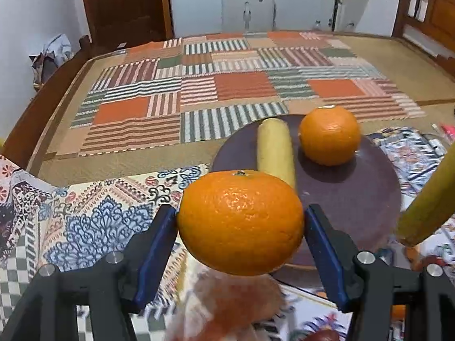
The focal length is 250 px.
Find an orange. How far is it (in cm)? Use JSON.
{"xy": [240, 220], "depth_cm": 9.7}
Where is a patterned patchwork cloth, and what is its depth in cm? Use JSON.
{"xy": [181, 89], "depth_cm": 76.9}
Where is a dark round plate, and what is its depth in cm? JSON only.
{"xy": [358, 193], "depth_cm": 23.2}
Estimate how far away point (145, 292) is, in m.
0.066
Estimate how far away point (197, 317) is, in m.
0.117
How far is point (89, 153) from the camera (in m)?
0.559
